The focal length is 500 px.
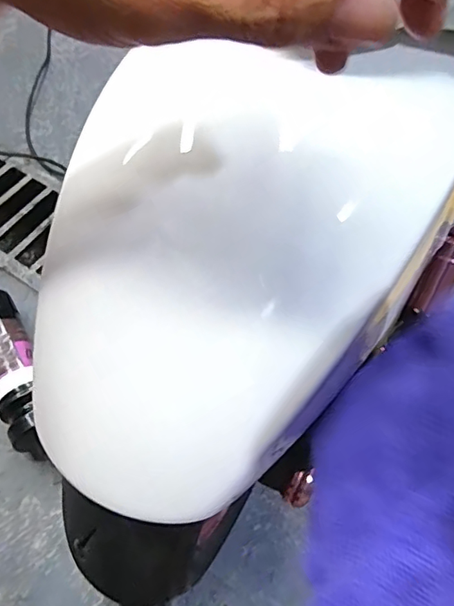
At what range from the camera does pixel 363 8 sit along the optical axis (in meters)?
0.126

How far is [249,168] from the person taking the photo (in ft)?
0.786

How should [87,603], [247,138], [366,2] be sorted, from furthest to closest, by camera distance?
[87,603], [247,138], [366,2]

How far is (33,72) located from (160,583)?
3.495 feet

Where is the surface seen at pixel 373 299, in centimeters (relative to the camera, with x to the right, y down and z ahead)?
(7.2, -0.2, 24.8)

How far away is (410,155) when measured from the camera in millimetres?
253

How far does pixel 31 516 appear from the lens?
0.648 metres

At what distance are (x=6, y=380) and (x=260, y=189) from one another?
0.540m

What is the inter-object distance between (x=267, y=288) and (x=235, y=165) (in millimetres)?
60

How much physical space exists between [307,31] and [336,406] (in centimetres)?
21.8

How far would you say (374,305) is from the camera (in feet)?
0.818

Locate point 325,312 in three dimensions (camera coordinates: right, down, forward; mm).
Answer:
(47, 4, 243)

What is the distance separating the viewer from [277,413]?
0.821 ft

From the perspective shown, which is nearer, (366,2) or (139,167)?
(366,2)

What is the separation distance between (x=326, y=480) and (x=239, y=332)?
0.097 m

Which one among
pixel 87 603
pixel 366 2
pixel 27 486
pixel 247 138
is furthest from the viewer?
pixel 27 486

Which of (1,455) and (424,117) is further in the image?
(1,455)

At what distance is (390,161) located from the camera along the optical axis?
250 millimetres

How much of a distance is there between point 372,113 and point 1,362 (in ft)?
1.917

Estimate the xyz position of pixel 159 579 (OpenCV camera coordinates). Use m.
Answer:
(-0.051, 0.208, 0.376)

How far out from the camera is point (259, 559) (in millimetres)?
645

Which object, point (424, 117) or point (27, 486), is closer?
point (424, 117)

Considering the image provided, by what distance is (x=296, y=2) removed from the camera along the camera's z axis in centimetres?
12.3
